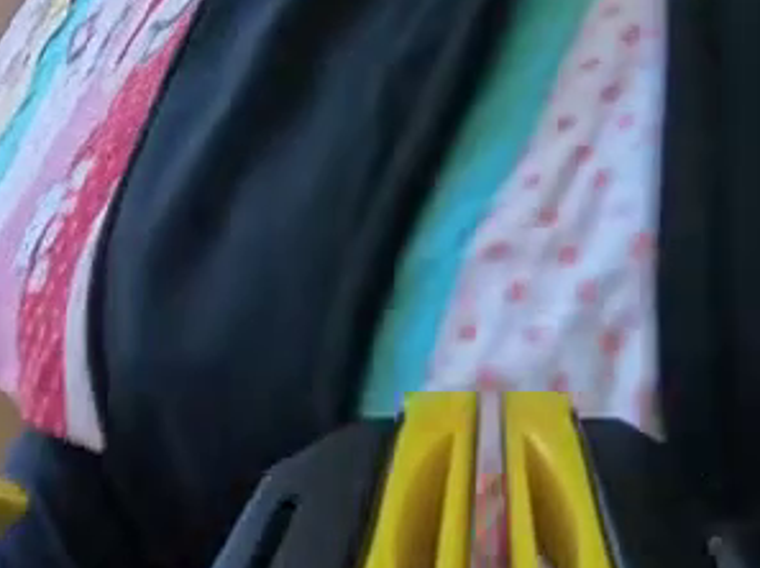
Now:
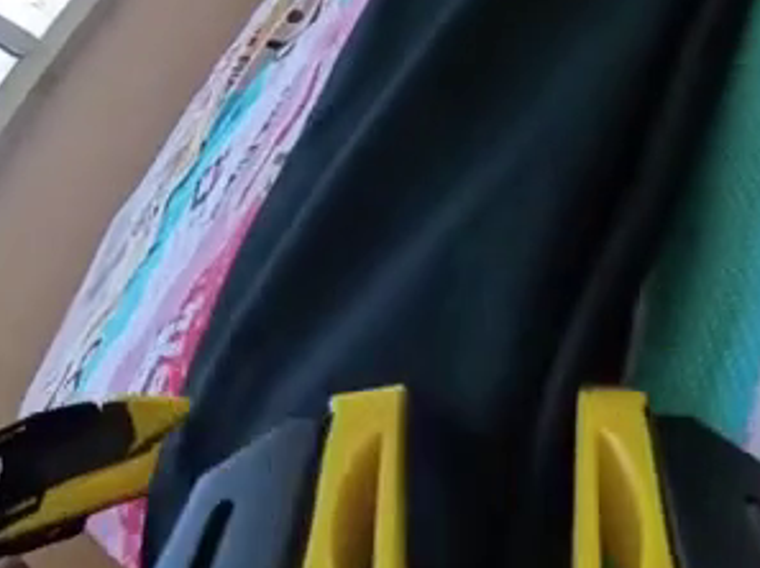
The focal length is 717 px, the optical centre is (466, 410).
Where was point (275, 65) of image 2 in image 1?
out of view
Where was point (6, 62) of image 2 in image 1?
out of view
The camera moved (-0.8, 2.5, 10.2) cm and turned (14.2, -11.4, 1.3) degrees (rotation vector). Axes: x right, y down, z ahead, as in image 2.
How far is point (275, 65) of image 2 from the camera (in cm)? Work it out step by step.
Match in image 1: out of view, so can't triangulate
Depth by eye ≈ 74.2 cm
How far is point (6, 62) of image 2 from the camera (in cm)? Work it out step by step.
Match in image 1: out of view, so can't triangulate
Depth by eye ≈ 136.1 cm
